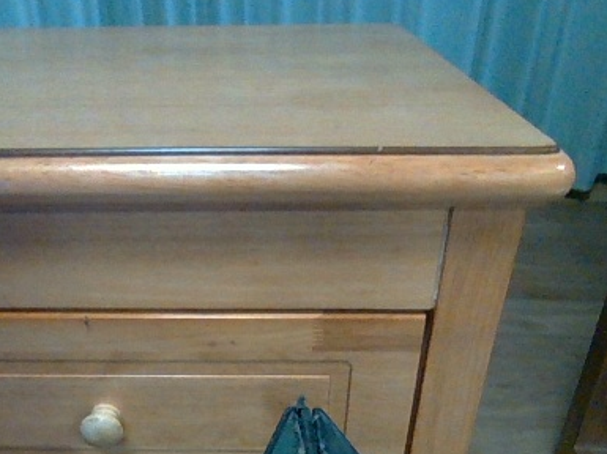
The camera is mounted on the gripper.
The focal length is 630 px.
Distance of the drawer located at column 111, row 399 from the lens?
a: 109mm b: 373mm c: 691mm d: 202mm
b

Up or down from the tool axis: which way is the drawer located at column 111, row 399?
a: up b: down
b

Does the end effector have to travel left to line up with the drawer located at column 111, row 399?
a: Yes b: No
a

